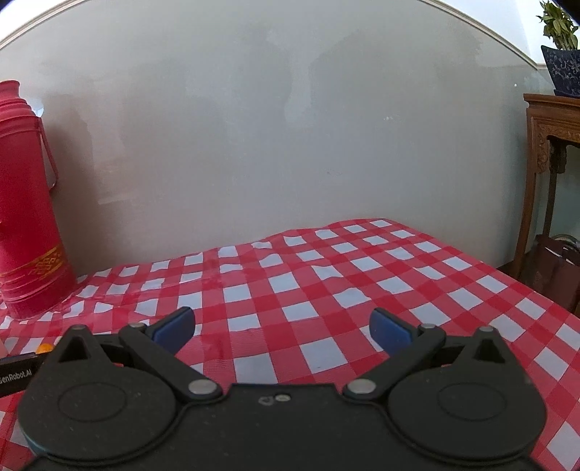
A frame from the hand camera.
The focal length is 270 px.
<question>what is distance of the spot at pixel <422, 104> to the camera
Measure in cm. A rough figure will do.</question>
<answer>I'd estimate 46 centimetres.</answer>
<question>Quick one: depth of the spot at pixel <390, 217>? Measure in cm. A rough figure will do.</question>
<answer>Maybe 52 centimetres.</answer>
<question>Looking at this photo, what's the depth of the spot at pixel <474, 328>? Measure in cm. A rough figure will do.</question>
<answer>Approximately 19 centimetres.</answer>
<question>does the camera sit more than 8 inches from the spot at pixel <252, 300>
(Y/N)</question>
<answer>Y.</answer>
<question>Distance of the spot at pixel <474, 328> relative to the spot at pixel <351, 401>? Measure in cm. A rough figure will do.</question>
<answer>It's about 21 centimetres.</answer>
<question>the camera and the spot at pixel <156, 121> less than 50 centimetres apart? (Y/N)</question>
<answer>Y.</answer>
